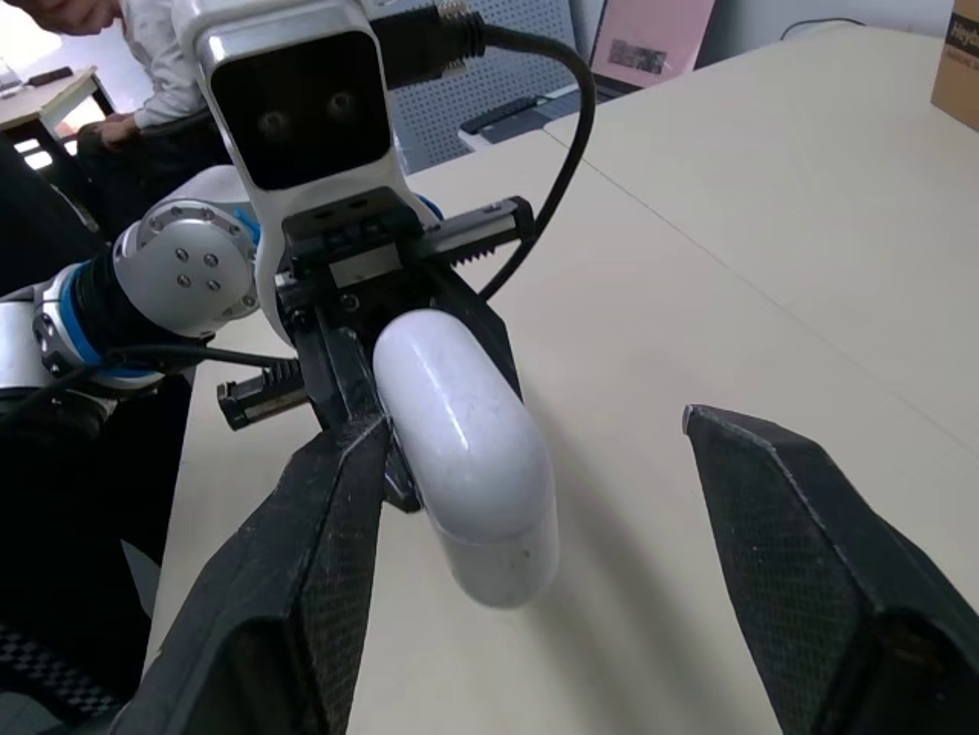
What is the longest measurement of the case at (458, 458)? Report lengths in m.
0.056

In the real world, how wide is the case at (458, 458)? Report lengths in m.
0.021

distance from camera to the case at (458, 458)? Report lengths in m.
0.089

